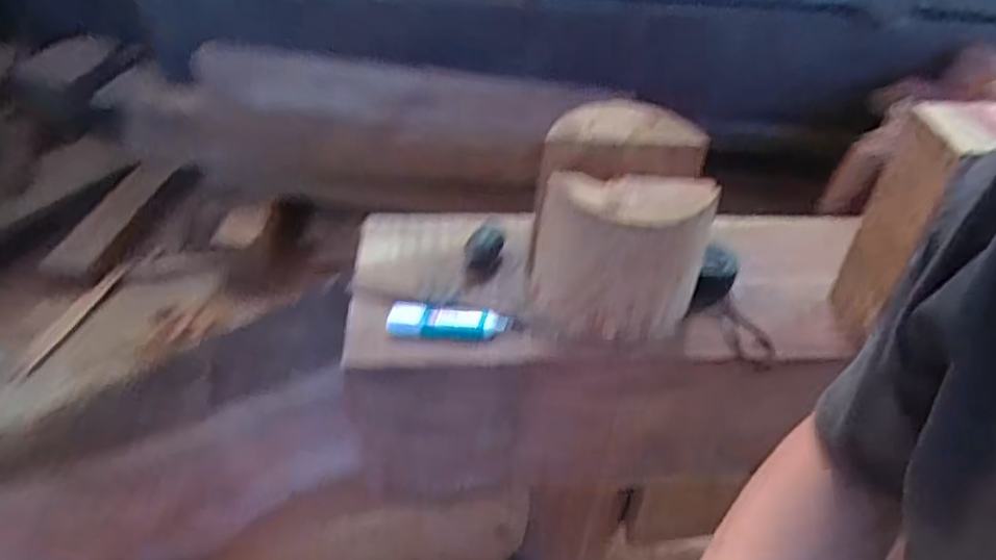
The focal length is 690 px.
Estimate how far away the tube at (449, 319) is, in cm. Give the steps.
Endpoints: (386, 316), (512, 326)
Physical span ~ 12.8 cm
Span in the image = sqrt((512 - 386)**2 + (326 - 316)**2) = 126 px
Distance = focal length * physical span / span in the image = 690 * 12.8 / 126 = 70.1 cm
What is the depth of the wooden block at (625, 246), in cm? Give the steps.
Endpoints: (533, 256), (704, 256)
Physical span ~ 16.6 cm
Span in the image = 704 - 533 = 171 px
Distance = focal length * physical span / span in the image = 690 * 16.6 / 171 = 67.0 cm
